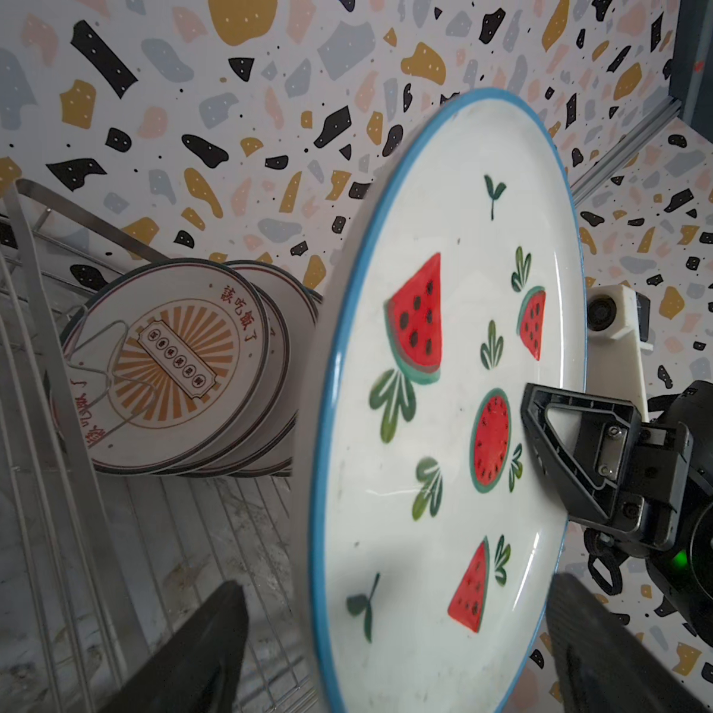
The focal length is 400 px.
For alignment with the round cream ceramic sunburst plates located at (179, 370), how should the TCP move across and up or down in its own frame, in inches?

7.0 inches left, then 2.3 inches down

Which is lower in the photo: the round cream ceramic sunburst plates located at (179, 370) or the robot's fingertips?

the robot's fingertips

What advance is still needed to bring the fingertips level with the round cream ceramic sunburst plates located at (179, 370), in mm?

228 millimeters

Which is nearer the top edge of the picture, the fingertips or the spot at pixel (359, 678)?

the fingertips

